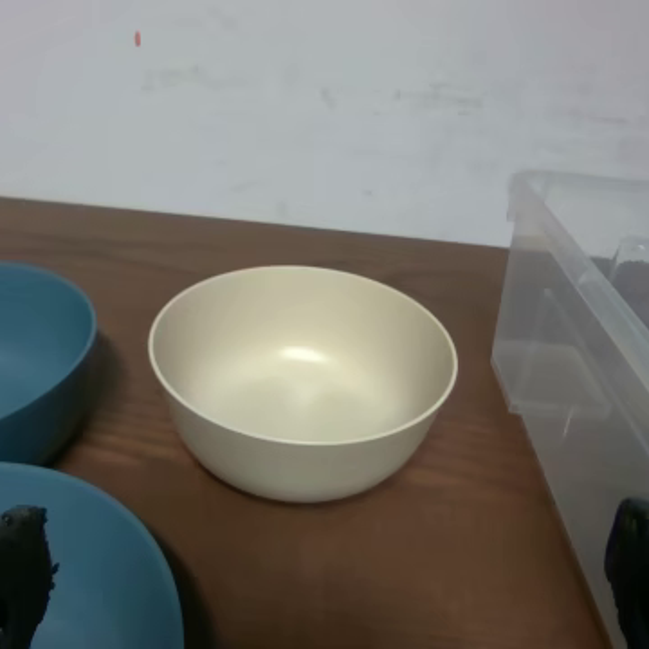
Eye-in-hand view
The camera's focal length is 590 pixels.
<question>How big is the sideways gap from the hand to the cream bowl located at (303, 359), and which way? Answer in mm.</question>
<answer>About 10 mm to the left.</answer>
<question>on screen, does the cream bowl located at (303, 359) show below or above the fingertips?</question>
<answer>The cream bowl located at (303, 359) appears above the fingertips in the picture.</answer>
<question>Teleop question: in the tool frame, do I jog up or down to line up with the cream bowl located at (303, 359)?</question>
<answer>The gripper should go down.</answer>
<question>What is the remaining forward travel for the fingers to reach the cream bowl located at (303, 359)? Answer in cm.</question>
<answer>27.8 cm from the fingertips.</answer>
